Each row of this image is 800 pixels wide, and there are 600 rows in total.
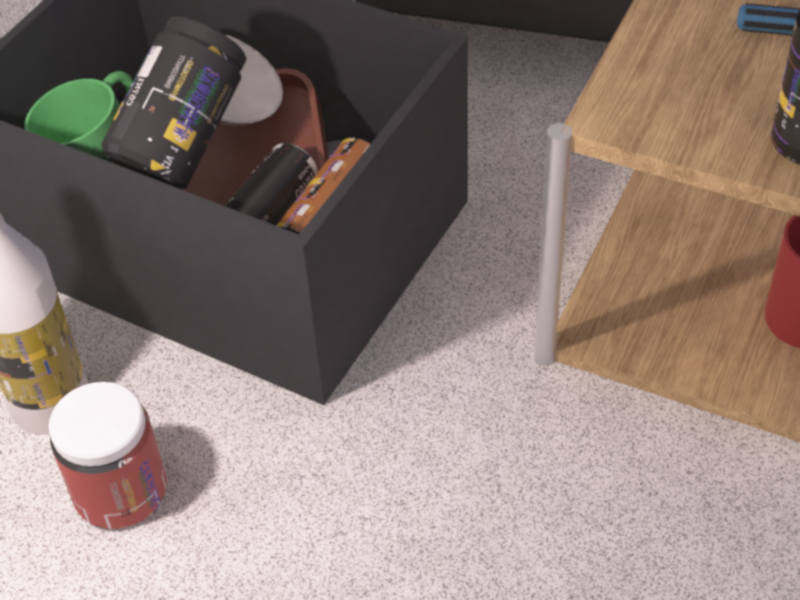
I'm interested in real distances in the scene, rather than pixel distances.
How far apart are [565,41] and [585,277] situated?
0.39 meters

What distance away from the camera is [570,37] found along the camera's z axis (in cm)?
166.1

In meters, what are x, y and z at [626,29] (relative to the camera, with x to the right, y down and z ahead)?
(0.194, -0.232, 1.209)

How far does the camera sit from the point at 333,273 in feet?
4.05

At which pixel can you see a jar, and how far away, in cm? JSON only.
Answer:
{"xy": [175, 102], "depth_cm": 124.7}

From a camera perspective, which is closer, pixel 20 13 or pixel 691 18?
pixel 691 18

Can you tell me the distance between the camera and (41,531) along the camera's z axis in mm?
1248

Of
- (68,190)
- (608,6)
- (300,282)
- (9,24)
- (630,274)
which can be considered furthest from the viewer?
(9,24)

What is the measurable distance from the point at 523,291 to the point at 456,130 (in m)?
0.17

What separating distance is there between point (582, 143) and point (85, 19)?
1.916 ft

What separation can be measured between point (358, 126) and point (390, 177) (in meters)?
0.22

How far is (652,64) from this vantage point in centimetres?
117.9

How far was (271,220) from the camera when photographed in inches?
51.30

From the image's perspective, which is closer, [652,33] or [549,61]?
[652,33]

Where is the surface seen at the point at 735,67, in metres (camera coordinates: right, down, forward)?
(0.279, -0.193, 1.172)

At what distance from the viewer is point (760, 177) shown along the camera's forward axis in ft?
3.57

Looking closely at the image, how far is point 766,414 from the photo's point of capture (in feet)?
4.20

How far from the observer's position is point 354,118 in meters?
1.47
